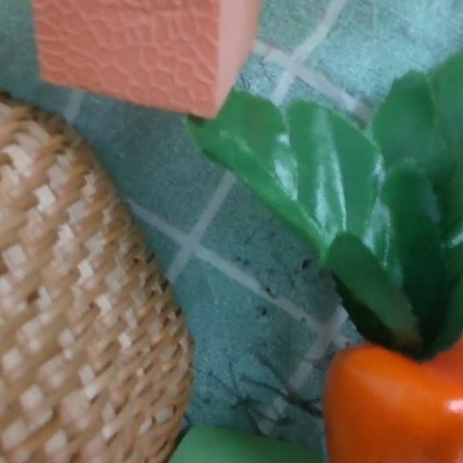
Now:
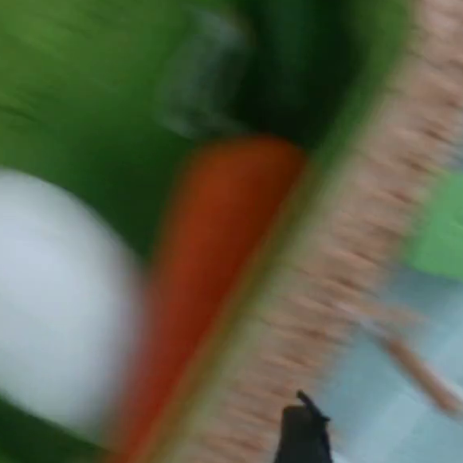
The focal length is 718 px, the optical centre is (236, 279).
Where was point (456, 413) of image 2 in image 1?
out of view
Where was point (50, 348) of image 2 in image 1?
out of view
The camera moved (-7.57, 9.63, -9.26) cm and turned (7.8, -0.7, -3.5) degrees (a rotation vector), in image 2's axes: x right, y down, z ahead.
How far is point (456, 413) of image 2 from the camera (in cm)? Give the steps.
In image 1: out of view, so can't triangulate
Depth ~ 27.6 cm
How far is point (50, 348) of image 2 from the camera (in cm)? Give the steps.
In image 1: out of view, so can't triangulate
Depth ~ 21.7 cm
